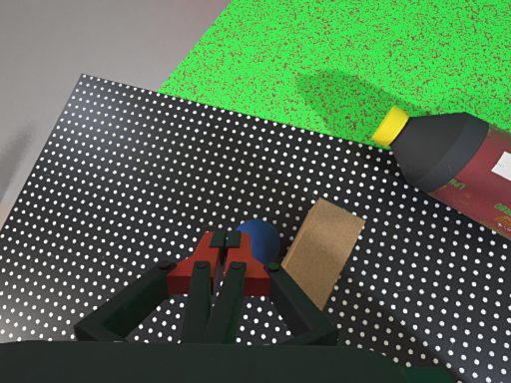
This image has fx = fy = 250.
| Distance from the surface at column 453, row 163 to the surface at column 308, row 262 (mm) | 119 mm |
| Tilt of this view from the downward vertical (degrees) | 14 deg |
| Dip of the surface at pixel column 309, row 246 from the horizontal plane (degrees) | 0 deg |
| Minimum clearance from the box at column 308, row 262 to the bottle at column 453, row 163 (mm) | 60 mm |
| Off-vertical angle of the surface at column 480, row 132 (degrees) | 78 deg |
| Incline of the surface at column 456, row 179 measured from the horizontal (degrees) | 52 deg |
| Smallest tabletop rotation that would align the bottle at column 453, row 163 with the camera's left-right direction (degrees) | 34 deg |
